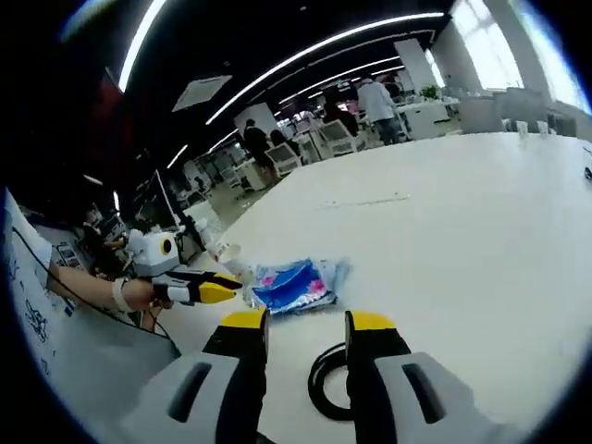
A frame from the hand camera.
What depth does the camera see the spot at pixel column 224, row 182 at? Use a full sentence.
The camera sees the spot at pixel column 224, row 182 at a depth of 492 centimeters.
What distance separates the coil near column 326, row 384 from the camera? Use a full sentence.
The coil near column 326, row 384 lies at roughly 19 centimeters from the camera.
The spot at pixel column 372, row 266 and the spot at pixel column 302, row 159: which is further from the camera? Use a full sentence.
Of the two, the spot at pixel column 372, row 266 and the spot at pixel column 302, row 159, the farther is the spot at pixel column 302, row 159.
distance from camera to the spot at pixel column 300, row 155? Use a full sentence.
The spot at pixel column 300, row 155 has a depth from the camera of 299 centimeters.
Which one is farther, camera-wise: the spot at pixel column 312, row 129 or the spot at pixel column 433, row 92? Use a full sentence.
Between the spot at pixel column 312, row 129 and the spot at pixel column 433, row 92, the object deeper in the scene is the spot at pixel column 312, row 129.
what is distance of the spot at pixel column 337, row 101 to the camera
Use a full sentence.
From the lens, the spot at pixel column 337, row 101 is about 288 centimeters away.
